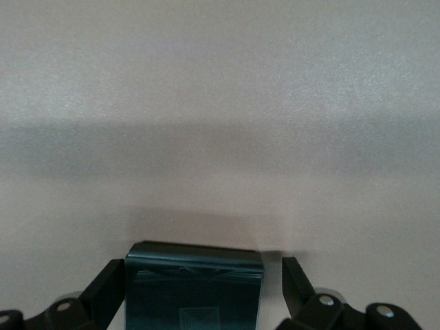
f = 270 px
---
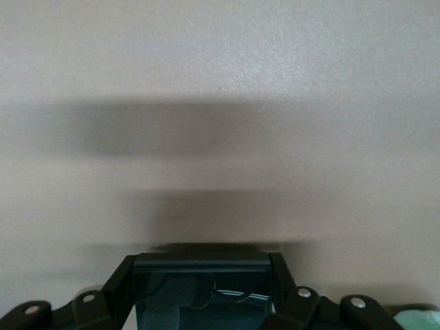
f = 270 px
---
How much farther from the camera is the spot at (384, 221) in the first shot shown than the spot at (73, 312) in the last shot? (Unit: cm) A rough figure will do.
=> 4 cm
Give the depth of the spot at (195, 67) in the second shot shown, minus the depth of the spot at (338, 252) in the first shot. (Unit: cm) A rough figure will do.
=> -2 cm
